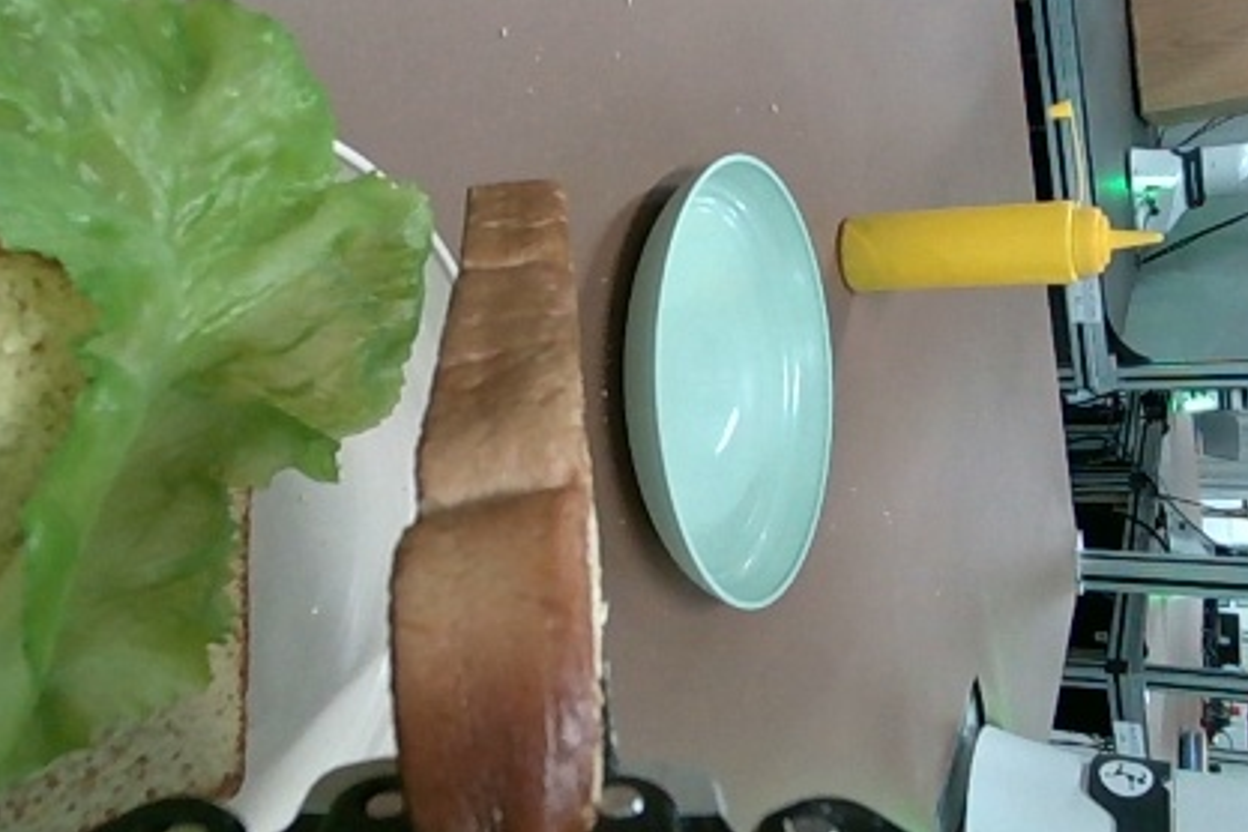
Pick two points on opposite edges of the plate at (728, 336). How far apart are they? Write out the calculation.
True size ≈ 19.1 cm
Edge pixels: (727, 157), (727, 600)
Size in the image = 600 - 157 = 443 px
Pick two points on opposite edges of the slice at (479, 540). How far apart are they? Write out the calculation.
True size ≈ 1.7 cm
Edge pixels: (402, 540), (597, 540)
Size in the image = 597 - 402 = 195 px
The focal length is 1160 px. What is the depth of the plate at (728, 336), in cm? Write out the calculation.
Distance = focal length × true size / size in the image = 1160 × 19.1 / 443 = 50.0 cm
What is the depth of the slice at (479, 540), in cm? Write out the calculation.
Distance = focal length × true size / size in the image = 1160 × 1.7 / 195 = 10.1 cm
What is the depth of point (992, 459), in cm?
108.5
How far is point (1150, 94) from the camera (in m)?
2.745
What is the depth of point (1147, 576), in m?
1.585
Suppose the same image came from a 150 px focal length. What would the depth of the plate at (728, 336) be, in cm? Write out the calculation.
Distance = focal length × true size / size in the image = 150 × 19.1 / 443 = 6.5 cm
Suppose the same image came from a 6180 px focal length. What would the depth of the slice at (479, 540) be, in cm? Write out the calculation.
Distance = focal length × true size / size in the image = 6180 × 1.7 / 195 = 53.9 cm
